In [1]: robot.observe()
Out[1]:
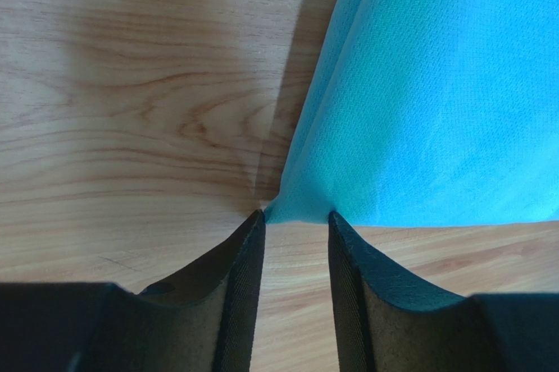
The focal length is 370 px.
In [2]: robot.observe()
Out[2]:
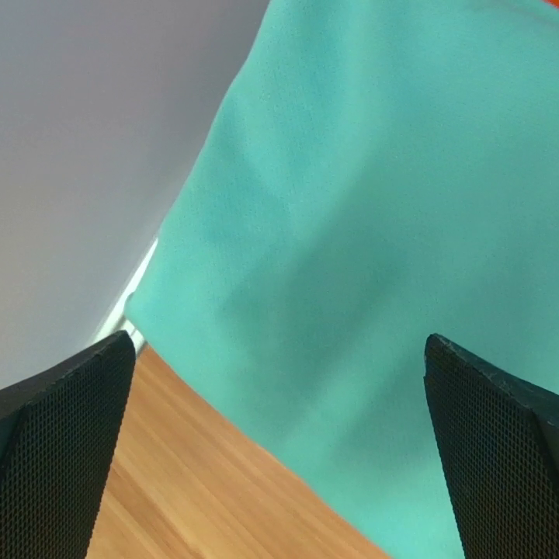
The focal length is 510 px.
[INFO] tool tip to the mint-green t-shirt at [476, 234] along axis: 7.0 cm
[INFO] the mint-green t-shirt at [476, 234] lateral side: right
